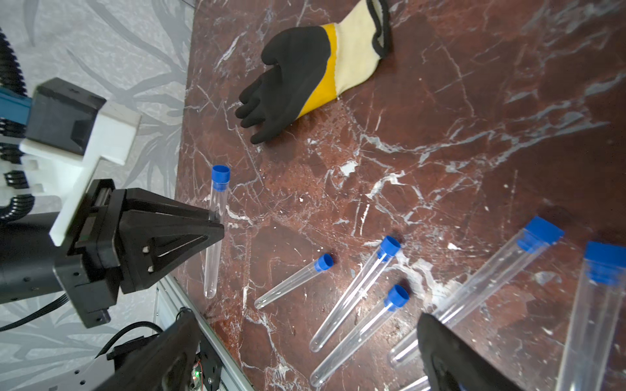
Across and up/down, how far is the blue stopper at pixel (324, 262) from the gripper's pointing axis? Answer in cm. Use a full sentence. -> The alignment correction needed for the blue stopper at pixel (324, 262) in the tool frame is 2.0 cm to the right and 8.4 cm down.
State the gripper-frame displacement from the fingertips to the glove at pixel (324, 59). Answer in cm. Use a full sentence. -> Reaching the glove means the fingers travel 1.9 cm to the right, 10.7 cm up and 22.8 cm forward.
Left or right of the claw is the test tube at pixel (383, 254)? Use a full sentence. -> Measured against the claw, the test tube at pixel (383, 254) lies right.
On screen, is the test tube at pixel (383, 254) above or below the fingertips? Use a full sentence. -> In the photo, the test tube at pixel (383, 254) is above the fingertips.
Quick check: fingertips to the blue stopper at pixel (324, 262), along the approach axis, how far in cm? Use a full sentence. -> The fingertips would come level with the blue stopper at pixel (324, 262) after a forward move of 12.7 cm.
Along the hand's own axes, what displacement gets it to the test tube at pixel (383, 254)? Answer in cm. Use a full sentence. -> The fingertips will meet the test tube at pixel (383, 254) after a gripper-frame move of 7.0 cm to the right, 4.7 cm down and 9.7 cm forward.
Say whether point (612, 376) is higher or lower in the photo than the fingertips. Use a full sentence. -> In the photo, point (612, 376) appears lower than the fingertips.
